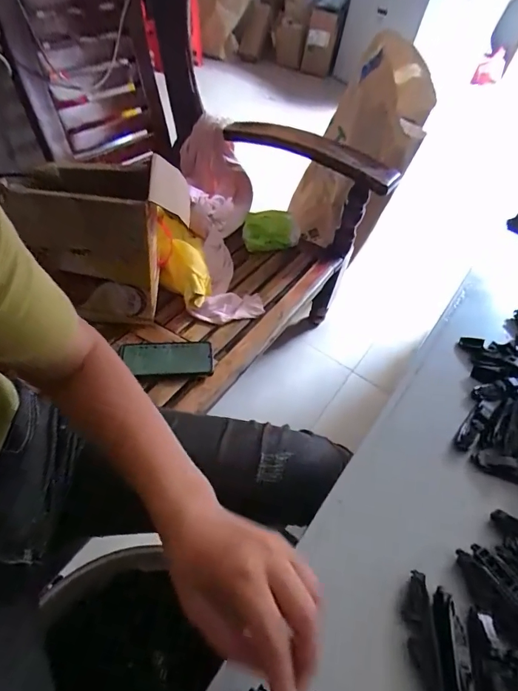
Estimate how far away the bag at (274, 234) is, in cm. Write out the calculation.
Edges: (242, 232), (299, 232)
Actual span across the line of sight ≈ 14.3 cm
Apparent span = 299 - 242 = 57 px
Focal length ≈ 410 px
Depth = focal length * actual span / apparent span = 410 * 14.3 / 57 = 102.9 cm
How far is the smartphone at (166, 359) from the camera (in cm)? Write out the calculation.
Edges: (122, 360), (213, 357)
Actual span across the line of sight ≈ 16.9 cm
Apparent span = sqrt((213 - 122)^2 + (360 - 357)^2) = 91 px
Depth = focal length * actual span / apparent span = 410 * 16.9 / 91 = 76.1 cm
